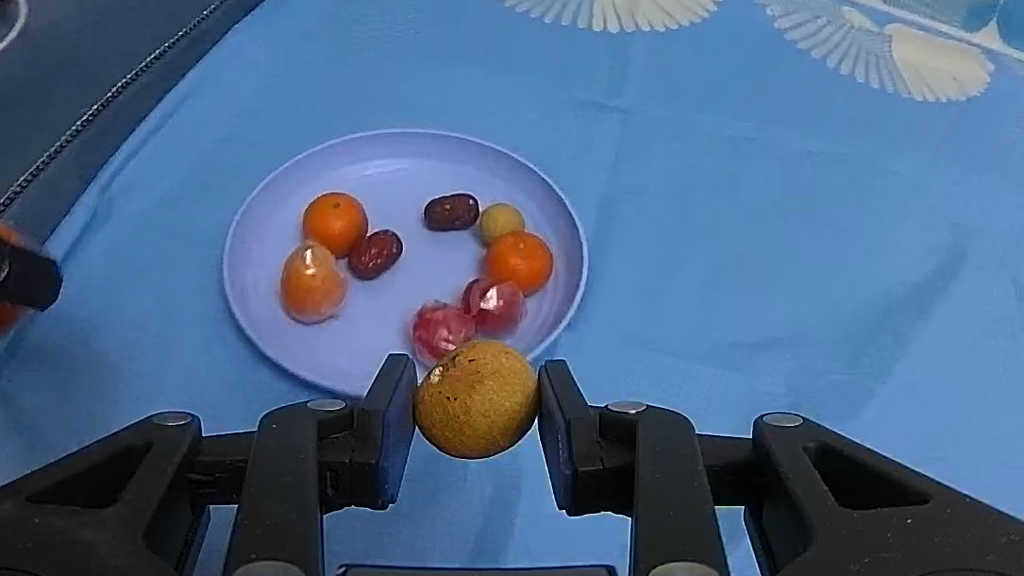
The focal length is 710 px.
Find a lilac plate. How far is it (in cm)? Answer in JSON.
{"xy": [392, 170], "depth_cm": 46.1}
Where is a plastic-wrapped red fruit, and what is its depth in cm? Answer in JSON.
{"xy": [496, 307], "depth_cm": 36.0}
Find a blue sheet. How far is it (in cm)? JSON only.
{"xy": [1005, 307], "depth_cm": 38.6}
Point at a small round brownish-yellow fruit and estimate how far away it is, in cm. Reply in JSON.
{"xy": [476, 404], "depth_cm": 12.3}
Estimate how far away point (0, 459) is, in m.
0.301
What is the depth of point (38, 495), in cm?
6.7
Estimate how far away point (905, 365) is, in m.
0.357
